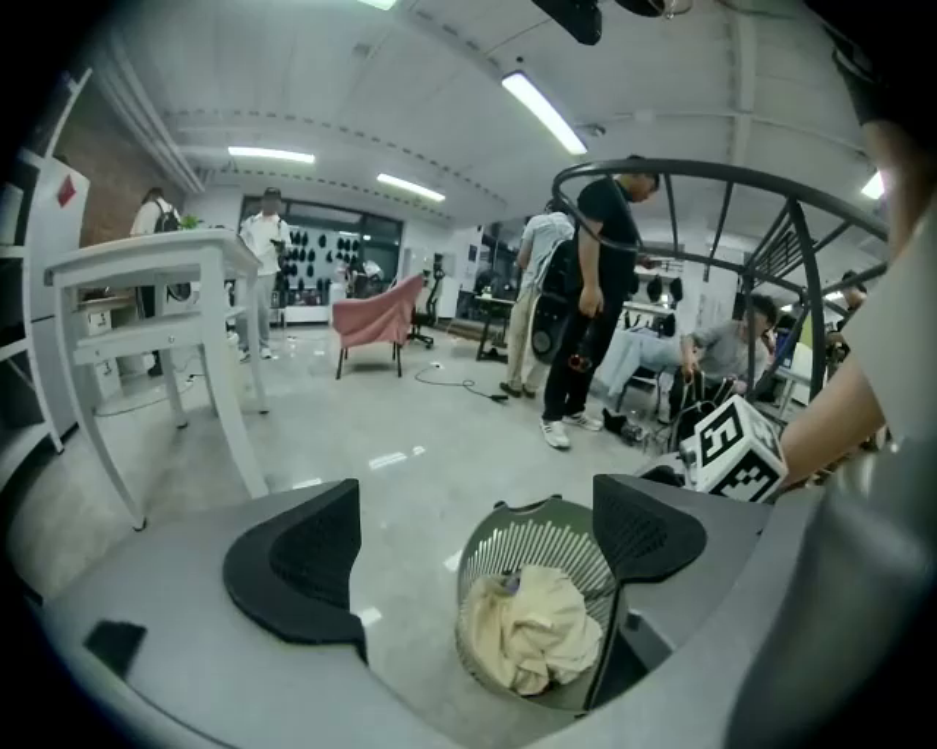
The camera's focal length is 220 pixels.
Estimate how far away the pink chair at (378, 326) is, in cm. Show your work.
True span ≈ 61.7 cm
Opposite edges: (334, 327), (412, 326)
Apparent span = sqrt((412 - 334)^2 + (327 - 326)^2) = 78 px
Distance from the camera = focal length * true span / apparent span = 220 * 61.7 / 78 = 174.0 cm
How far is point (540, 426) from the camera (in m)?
1.286
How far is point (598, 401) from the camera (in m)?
1.811
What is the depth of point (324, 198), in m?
3.279
